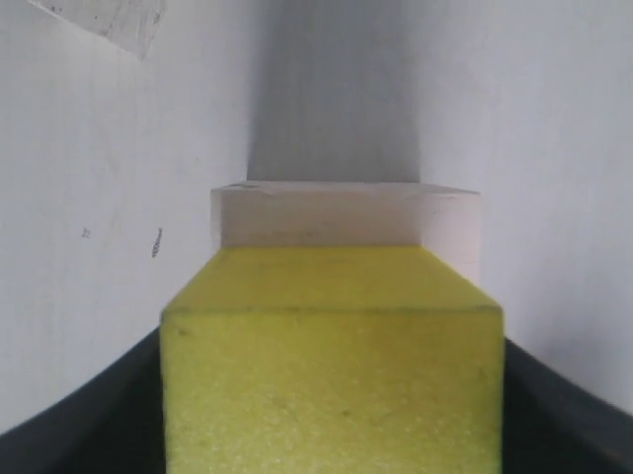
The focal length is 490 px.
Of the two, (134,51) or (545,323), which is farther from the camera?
(545,323)

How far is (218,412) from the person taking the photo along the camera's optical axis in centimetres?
8.4

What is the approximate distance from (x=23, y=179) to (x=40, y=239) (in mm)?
28

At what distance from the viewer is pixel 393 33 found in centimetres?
21.9

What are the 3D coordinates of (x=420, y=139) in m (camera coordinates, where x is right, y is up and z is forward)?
(0.048, 0.036, 0.223)

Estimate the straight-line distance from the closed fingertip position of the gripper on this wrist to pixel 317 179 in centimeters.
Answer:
11.6

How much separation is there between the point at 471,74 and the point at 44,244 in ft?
0.69

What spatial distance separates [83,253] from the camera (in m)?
0.23

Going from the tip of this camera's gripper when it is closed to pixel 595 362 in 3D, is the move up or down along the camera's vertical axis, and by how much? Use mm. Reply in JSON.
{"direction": "down", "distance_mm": 36}

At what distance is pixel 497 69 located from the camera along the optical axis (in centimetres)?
22.1

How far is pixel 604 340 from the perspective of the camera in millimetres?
235

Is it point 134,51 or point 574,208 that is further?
point 574,208

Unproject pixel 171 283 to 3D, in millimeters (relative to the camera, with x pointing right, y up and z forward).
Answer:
(-67, -31, 228)

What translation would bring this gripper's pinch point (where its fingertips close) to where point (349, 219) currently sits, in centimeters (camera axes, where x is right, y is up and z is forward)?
(0.9, 3.3, 2.2)

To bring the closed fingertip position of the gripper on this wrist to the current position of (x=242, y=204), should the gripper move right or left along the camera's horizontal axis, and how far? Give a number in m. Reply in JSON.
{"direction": "left", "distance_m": 0.023}

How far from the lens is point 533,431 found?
0.08 m

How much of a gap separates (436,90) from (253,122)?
8.4cm

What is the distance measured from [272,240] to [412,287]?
0.06 meters

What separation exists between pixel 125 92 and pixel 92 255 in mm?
76

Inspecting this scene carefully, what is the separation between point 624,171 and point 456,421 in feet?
0.63

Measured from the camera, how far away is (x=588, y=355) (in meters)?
0.23

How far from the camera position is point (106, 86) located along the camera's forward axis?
0.719 feet

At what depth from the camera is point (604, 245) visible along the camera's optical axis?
230 millimetres

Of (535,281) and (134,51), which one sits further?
(535,281)

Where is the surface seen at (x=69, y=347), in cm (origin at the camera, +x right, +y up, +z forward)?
(-11.5, -6.1, 23.1)
